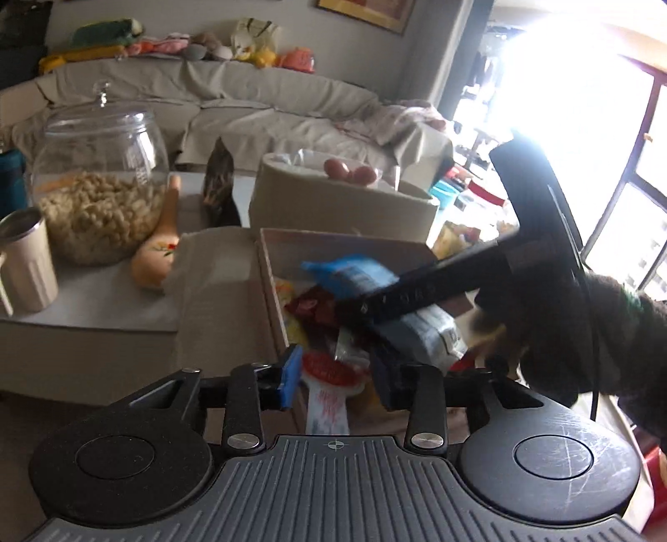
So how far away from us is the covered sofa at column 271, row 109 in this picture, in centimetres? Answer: ~157.9 centimetres
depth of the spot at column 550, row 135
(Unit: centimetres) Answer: ~237.0 centimetres
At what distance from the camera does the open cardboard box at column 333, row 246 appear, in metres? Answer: ~0.315 metres
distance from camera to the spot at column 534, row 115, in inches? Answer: ~95.7 inches
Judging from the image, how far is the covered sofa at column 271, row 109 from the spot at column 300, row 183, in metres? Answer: ~1.549 metres
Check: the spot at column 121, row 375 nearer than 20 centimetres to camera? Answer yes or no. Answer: No
